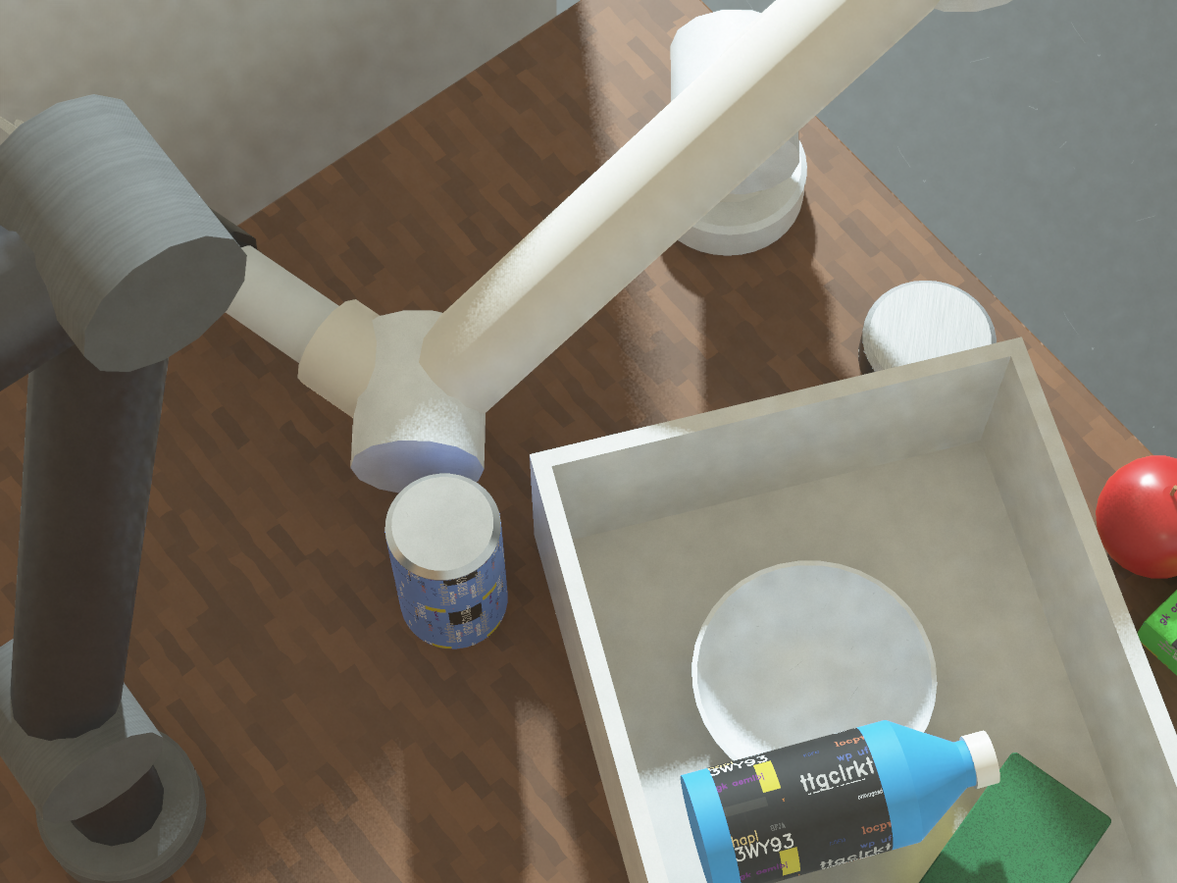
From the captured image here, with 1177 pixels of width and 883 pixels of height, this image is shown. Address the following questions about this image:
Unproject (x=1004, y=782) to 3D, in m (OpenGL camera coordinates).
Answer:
(0.241, -0.197, -1.313)

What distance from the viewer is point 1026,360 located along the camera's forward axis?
4.385ft

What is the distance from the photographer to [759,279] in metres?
1.497

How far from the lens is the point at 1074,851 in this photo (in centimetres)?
129.6

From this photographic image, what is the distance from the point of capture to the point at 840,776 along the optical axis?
1.232 m

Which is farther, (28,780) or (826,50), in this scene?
(826,50)

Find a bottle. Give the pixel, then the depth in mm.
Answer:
[829, 800], 1228 mm

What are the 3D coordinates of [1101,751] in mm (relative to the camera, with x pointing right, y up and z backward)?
(304, -183, -1344)

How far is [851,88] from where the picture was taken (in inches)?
98.12

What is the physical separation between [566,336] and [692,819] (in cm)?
29.2

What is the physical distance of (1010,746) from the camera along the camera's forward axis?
135.8 cm

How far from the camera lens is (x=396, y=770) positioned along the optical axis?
1.355 metres

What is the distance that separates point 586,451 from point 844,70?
0.261m

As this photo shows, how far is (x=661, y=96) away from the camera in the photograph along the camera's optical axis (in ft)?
5.111

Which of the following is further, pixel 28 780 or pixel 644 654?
pixel 644 654

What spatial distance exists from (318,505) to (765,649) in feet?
0.966

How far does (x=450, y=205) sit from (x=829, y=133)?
0.262 m

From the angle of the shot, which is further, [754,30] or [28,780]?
[754,30]

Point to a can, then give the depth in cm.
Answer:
[447, 560], 128.1 cm
